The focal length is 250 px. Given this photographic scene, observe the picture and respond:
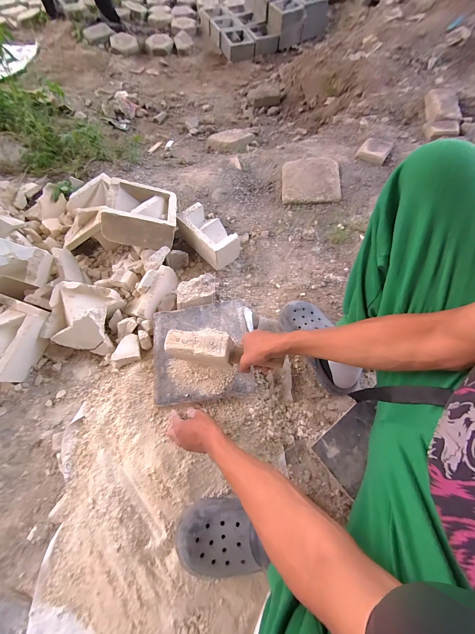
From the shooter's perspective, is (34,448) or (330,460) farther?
(34,448)

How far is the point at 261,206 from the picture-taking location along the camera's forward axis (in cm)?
90.5

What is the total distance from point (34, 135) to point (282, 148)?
3.354 ft

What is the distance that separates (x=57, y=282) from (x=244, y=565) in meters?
0.790

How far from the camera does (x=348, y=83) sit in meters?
1.220

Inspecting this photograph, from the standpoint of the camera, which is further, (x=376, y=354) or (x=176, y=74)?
(x=176, y=74)

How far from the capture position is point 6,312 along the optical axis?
664mm

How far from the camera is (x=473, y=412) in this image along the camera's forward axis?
264 millimetres

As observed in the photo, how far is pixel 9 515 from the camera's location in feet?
1.862

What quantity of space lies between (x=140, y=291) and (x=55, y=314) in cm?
23.7

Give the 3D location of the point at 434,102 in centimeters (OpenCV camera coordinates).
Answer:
(83.1, -90.7, 104.3)

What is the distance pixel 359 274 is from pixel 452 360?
18.9 cm

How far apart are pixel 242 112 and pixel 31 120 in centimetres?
114.6

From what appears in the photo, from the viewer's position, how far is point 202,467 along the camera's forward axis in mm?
539

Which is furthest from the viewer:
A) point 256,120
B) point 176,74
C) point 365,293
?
point 176,74

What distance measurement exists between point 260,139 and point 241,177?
550 mm

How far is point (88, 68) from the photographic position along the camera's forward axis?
1.580m

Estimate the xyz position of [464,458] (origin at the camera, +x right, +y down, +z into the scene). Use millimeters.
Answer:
(229, 143, 257)

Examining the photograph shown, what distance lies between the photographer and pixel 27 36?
1.645m

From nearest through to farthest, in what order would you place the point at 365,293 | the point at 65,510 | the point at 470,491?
the point at 470,491 < the point at 365,293 < the point at 65,510

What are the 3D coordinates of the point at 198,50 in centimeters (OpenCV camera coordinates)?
(-28.7, -192.8, 175.5)

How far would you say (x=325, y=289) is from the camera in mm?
756

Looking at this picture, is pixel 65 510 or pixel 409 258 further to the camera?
pixel 65 510
